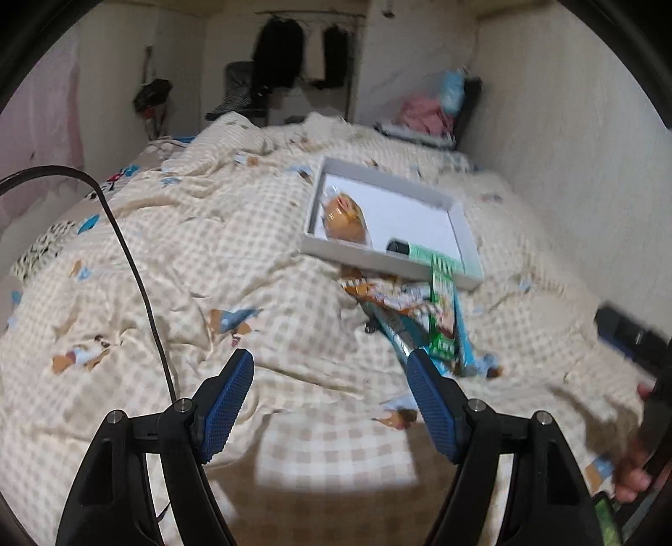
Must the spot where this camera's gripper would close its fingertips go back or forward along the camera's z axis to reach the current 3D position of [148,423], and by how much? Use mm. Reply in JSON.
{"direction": "back", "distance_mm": 70}

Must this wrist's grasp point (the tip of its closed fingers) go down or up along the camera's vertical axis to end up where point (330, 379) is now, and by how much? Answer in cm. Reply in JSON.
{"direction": "down", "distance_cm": 4.2}

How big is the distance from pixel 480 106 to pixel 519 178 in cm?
60.5

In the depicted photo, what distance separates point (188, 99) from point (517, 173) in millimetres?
2606

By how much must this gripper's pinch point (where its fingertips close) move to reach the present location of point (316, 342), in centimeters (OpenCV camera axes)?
(-1.2, 1.6, 10.1)

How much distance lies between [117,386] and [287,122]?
2.406 metres

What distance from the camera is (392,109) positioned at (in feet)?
5.049

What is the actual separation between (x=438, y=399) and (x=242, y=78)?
2584 millimetres

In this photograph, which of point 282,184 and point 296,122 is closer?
point 282,184

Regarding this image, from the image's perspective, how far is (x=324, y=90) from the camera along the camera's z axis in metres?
1.827

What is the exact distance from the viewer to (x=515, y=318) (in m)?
0.269

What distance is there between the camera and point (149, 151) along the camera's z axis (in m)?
0.954

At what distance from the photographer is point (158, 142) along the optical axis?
1.009 metres

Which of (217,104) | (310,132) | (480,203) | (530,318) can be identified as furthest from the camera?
(217,104)

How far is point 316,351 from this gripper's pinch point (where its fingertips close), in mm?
104

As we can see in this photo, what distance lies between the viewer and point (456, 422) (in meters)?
0.065

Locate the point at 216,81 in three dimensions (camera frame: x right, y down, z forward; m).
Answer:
(-1.086, -1.968, 1.701)

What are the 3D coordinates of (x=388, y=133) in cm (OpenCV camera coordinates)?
(30.7, -79.4, 114.6)

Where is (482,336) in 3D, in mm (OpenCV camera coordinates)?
(190, 61, 277)

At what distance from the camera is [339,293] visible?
0.916ft

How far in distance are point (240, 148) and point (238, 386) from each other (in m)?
0.652

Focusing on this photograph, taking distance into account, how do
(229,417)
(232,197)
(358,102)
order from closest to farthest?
(229,417) < (232,197) < (358,102)

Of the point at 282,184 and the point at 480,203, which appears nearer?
the point at 282,184

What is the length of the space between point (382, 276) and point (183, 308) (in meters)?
0.246

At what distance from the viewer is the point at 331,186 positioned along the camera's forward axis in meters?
0.404

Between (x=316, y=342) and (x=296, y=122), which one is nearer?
(x=316, y=342)

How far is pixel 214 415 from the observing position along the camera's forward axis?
69mm
